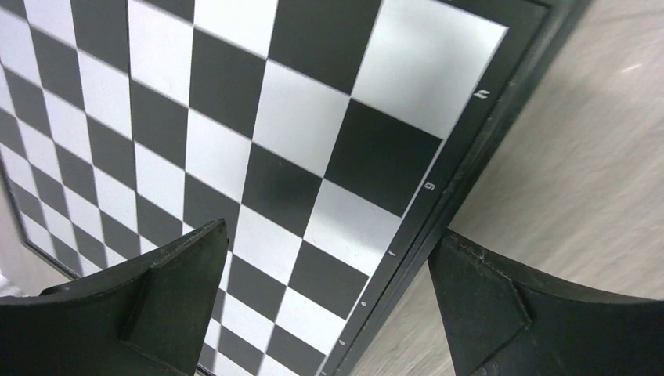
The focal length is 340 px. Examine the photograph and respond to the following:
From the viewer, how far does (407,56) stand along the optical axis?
0.121 meters

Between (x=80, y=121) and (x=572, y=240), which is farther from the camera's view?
(x=80, y=121)

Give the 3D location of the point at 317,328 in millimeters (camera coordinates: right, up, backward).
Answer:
(-9, -85, -209)

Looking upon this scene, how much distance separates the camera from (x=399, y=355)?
19.7 centimetres

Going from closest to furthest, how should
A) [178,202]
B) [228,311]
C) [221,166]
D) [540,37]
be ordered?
[540,37] → [221,166] → [178,202] → [228,311]

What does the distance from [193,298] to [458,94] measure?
11.5 centimetres

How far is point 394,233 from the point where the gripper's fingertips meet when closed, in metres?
0.031

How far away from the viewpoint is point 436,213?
14.2 cm

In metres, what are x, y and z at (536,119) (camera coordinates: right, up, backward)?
(0.071, 0.025, -0.117)

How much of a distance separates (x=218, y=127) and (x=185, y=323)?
98 millimetres

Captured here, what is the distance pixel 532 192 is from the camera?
0.419ft

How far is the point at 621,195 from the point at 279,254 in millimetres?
154

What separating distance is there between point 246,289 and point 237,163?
9.1 centimetres

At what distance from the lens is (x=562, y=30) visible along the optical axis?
10.3cm

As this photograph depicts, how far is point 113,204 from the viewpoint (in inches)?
9.33

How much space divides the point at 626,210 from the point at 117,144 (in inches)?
10.09

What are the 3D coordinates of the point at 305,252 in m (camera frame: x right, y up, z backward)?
(-0.014, -0.033, -0.182)

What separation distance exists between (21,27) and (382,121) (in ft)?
0.726

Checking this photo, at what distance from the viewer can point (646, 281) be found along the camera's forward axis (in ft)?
0.407

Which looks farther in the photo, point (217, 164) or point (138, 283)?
point (217, 164)

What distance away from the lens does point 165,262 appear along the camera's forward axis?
0.317ft

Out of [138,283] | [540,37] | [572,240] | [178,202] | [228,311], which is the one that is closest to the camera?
[138,283]

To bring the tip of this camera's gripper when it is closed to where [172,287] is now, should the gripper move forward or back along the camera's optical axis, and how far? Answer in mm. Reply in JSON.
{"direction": "back", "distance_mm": 51}

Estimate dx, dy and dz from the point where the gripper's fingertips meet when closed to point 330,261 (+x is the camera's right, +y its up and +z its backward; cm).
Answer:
(0.2, -1.9, -2.8)

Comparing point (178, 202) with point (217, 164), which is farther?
point (178, 202)

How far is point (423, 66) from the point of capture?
0.120 metres

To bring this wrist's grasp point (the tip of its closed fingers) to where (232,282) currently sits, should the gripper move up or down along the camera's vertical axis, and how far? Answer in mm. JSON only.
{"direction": "down", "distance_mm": 43}
